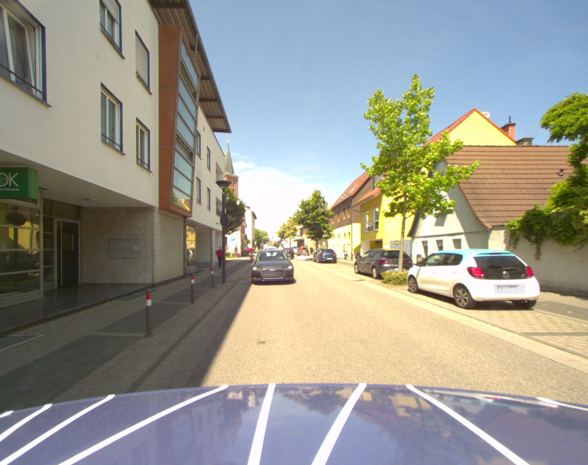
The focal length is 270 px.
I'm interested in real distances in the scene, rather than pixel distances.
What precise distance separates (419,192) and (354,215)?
19.3 meters

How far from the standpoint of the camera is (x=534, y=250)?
9.95 meters

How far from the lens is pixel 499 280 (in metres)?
6.65

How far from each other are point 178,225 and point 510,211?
48.3ft

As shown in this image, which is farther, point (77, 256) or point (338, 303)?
point (77, 256)

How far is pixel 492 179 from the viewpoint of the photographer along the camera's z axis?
13.8 meters

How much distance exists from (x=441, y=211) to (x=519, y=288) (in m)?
5.01

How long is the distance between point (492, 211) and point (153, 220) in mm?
13925

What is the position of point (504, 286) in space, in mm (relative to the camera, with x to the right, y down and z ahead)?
(4795, 1269, 6535)

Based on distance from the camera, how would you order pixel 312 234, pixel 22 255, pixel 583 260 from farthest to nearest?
pixel 312 234 → pixel 583 260 → pixel 22 255

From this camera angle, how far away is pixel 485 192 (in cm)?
1314

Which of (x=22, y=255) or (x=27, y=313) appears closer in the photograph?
(x=27, y=313)

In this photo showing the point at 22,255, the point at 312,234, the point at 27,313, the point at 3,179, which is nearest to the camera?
the point at 3,179

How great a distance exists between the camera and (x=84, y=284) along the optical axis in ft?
29.6

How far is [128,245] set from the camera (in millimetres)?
9253

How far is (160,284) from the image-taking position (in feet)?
32.1

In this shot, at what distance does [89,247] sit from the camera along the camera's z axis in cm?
912

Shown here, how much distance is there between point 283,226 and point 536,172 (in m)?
60.1

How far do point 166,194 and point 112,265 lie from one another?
3.38 metres

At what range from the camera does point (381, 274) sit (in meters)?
12.2

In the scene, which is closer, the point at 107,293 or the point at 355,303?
the point at 355,303

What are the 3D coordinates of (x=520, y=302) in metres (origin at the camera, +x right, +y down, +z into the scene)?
(5.06, 1.59, 6.43)

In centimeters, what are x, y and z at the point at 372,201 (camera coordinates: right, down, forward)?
(664, -264, 2422)
